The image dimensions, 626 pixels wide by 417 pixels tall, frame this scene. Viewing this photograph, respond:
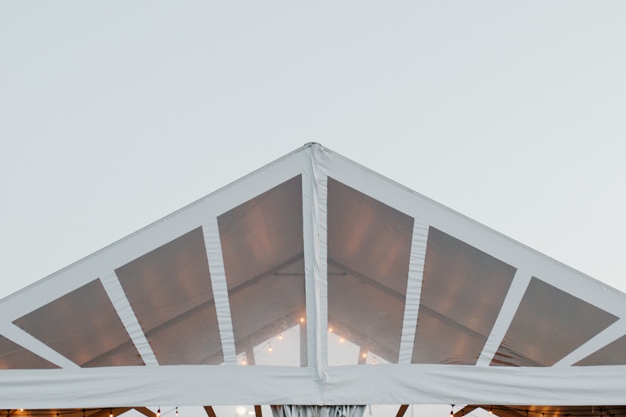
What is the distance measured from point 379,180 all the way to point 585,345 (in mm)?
2424

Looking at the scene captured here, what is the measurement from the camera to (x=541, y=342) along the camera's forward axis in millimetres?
7940

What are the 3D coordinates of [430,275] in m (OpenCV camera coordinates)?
(1.18, 0.67, 8.05)

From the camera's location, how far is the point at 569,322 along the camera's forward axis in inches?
296

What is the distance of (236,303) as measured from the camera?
852 cm

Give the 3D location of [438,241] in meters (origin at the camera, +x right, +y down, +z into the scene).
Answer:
(1.16, 0.31, 7.52)

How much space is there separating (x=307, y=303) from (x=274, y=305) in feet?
4.94

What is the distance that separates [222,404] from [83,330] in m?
1.67

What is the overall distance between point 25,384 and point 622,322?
5291mm

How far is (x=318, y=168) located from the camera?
743cm

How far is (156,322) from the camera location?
26.9 feet

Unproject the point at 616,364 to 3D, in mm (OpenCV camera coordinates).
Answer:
(2915, 1499, 7702)

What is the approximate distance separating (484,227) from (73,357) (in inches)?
161

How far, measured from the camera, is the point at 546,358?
8.01 m

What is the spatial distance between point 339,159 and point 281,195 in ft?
2.23

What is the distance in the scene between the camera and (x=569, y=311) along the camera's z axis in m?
7.45

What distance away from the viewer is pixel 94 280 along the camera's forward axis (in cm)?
719

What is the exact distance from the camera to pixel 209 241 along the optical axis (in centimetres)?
734
